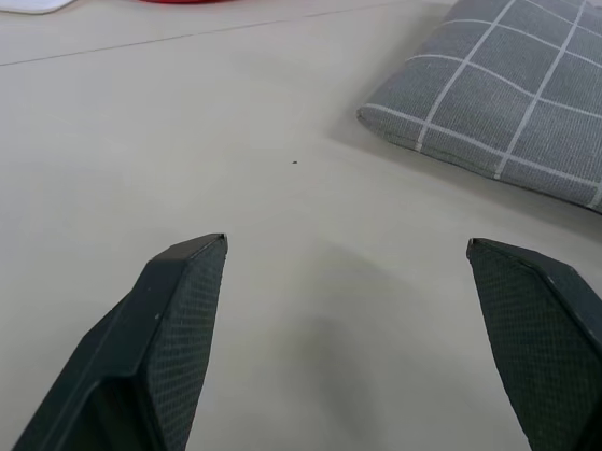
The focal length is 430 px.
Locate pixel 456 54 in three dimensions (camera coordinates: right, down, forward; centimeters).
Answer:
(6.9, -7.7, 18.7)

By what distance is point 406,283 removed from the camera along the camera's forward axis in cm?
13.4

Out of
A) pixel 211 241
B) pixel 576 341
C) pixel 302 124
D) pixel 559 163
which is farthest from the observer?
pixel 302 124

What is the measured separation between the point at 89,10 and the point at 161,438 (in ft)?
1.003

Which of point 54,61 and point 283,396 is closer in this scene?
point 283,396

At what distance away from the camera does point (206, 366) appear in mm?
84

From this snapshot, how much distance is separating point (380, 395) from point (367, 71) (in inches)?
6.91

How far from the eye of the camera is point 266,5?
28.6 centimetres

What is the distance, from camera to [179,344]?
0.070 metres

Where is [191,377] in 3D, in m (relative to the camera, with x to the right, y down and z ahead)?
(-0.019, 0.027, 0.075)

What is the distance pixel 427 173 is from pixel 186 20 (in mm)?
190

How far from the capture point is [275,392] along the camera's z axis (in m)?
0.111

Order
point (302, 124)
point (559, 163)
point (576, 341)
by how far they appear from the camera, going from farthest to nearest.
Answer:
point (302, 124)
point (559, 163)
point (576, 341)

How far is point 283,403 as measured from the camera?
109 mm

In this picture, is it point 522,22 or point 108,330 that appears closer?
point 108,330

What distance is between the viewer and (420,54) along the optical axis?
0.650ft

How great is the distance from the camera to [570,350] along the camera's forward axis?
0.062 m

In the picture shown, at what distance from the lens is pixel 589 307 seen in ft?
0.210

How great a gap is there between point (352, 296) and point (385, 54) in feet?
0.541

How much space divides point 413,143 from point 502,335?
4.31 inches

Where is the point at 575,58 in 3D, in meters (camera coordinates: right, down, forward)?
(0.127, -0.078, 0.191)

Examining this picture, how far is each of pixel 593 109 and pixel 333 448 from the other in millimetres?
168

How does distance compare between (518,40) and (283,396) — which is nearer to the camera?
(283,396)
